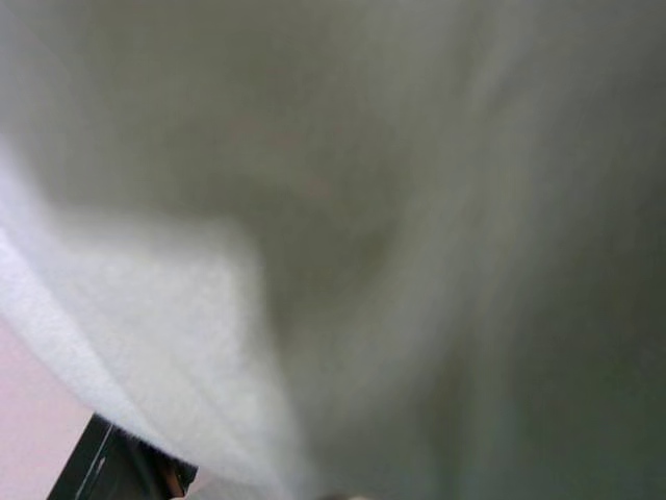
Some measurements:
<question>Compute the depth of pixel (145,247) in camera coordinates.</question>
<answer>6.6cm.</answer>
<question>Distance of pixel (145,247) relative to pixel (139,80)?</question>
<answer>~2.9cm</answer>
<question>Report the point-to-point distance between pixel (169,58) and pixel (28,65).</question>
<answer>It comes to 2.5cm.</answer>
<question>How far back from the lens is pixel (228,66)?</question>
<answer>7.2cm or so.</answer>
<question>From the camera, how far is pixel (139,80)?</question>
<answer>7.2cm, roughly.</answer>
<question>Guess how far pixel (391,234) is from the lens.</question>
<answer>Estimated at 6.8cm.</answer>
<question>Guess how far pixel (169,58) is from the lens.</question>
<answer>Approximately 7.2cm.</answer>
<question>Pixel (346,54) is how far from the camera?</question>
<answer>7.6cm from the camera.</answer>
